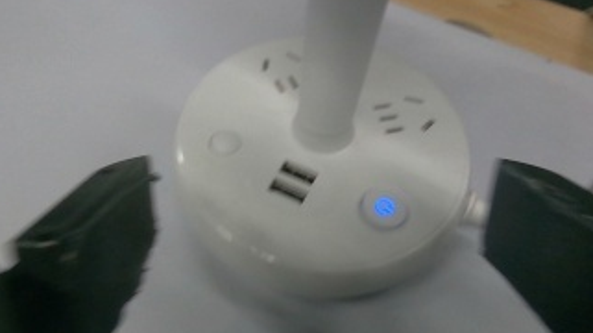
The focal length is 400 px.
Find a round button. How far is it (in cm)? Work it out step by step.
Position in the image: (383, 204)
Opposite edges: (361, 209), (407, 209)
Span in the image = 407 - 361 = 46 px
Actual span: about 1.6 cm
Distance = focal length * actual span / span in the image = 400 * 1.6 / 46 = 13.9 cm
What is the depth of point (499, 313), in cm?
14.7
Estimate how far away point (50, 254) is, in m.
0.061
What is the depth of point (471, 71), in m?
0.223
